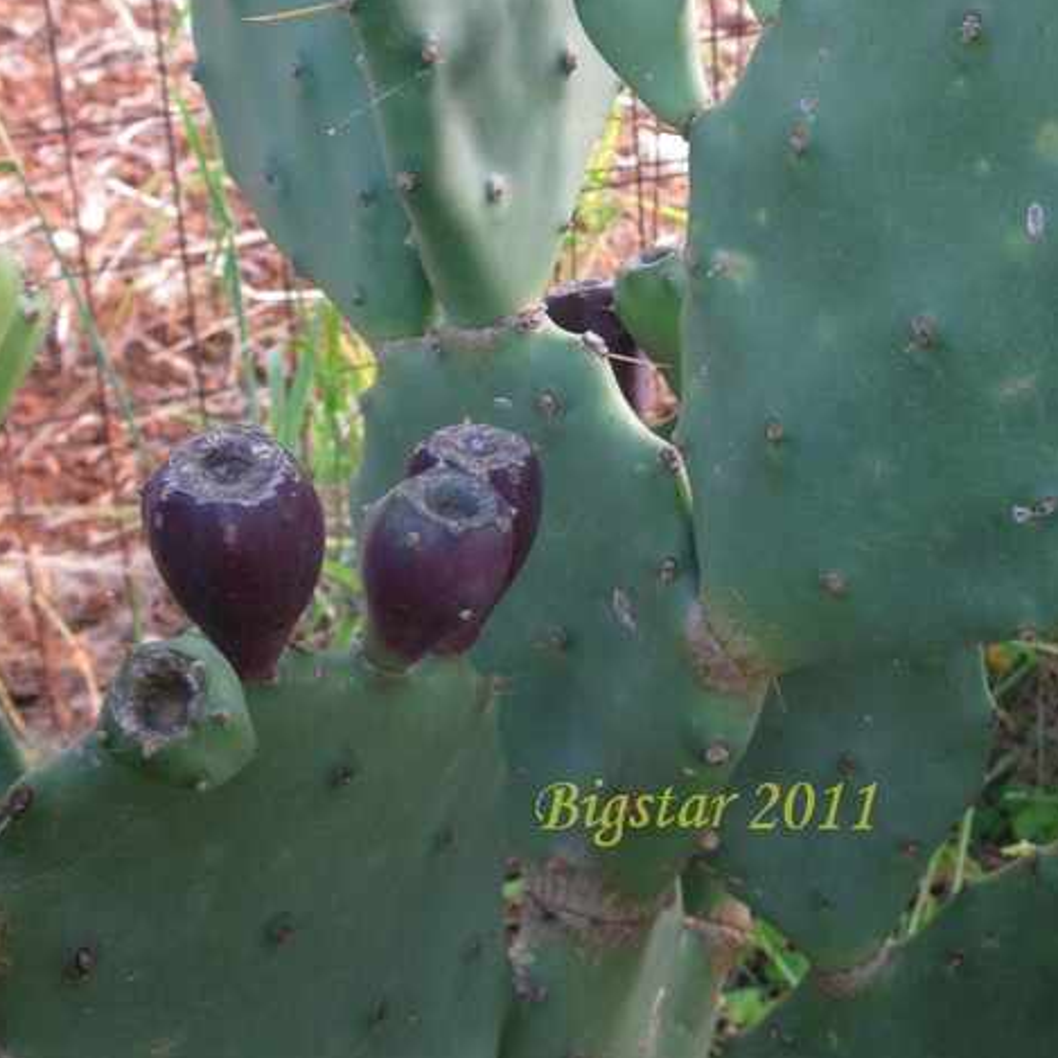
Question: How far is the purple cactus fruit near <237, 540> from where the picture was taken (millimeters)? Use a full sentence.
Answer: The depth of the purple cactus fruit near <237, 540> is 615 mm.

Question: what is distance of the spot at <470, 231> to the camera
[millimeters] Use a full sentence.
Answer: The spot at <470, 231> lies at roughly 826 mm from the camera.

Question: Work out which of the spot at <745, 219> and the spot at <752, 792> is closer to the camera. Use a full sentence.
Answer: Between the spot at <745, 219> and the spot at <752, 792>, the one more in the foreground is the spot at <745, 219>.

